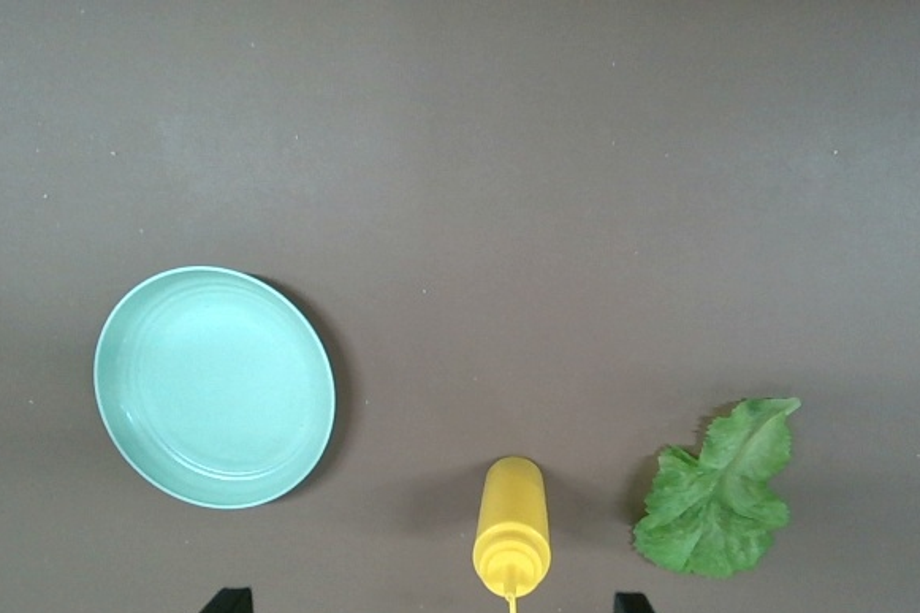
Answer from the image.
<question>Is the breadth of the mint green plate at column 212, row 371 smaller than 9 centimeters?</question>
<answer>no</answer>
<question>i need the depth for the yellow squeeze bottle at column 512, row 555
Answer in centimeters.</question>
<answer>It's about 31 centimeters away.</answer>
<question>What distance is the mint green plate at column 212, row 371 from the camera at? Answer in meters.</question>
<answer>Estimated at 0.50 meters.</answer>
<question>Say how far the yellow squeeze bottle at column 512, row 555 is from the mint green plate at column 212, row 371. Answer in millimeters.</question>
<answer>roughly 317 millimeters</answer>
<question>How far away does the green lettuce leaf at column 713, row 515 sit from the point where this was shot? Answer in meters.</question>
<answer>Somewhere near 0.49 meters.</answer>
